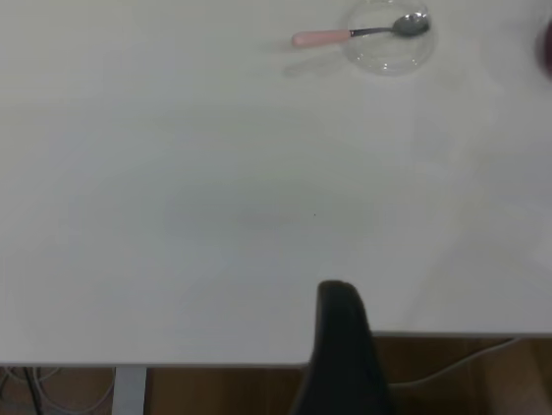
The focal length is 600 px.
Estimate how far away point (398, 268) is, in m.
0.472
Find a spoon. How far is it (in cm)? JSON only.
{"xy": [411, 26], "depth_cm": 56.9}
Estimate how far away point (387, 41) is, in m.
0.565
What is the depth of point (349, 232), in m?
0.486
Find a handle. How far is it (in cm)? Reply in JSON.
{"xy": [306, 38], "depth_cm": 56.6}
